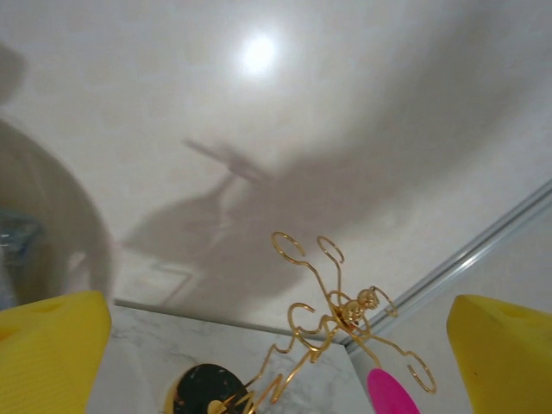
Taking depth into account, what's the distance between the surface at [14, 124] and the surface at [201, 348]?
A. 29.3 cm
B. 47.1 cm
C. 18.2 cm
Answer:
B. 47.1 cm
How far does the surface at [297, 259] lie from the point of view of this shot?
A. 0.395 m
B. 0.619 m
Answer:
B. 0.619 m
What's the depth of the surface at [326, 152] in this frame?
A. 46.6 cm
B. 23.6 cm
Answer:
A. 46.6 cm
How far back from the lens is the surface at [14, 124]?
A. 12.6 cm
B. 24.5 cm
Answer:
B. 24.5 cm
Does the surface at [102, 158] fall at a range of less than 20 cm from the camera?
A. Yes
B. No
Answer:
B. No
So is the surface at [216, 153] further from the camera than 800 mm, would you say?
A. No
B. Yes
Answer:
A. No
